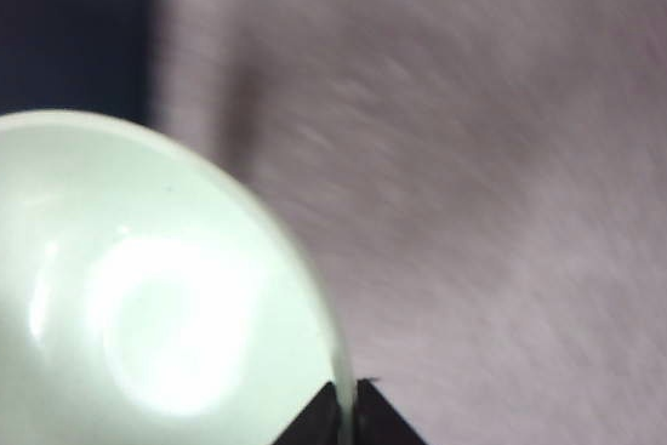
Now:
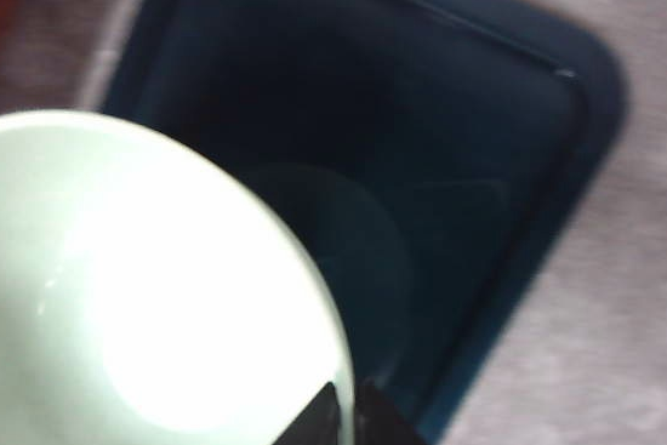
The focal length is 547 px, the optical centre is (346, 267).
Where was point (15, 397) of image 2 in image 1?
out of view
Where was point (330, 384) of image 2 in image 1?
on the gripper
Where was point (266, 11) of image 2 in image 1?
out of view
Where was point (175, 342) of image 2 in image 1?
out of view
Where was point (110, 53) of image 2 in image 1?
out of view
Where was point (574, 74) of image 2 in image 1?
out of view
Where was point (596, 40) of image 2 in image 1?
out of view
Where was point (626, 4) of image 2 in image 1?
out of view
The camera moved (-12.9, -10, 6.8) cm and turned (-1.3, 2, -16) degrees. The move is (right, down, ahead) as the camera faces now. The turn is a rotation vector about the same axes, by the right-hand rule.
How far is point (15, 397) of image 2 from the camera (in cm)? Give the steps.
Match in image 1: out of view, so can't triangulate
Estimated depth ≈ 15.4 cm
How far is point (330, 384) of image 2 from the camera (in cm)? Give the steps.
Match in image 1: it moves with the camera, so can't triangulate
Estimated depth ≈ 11.8 cm
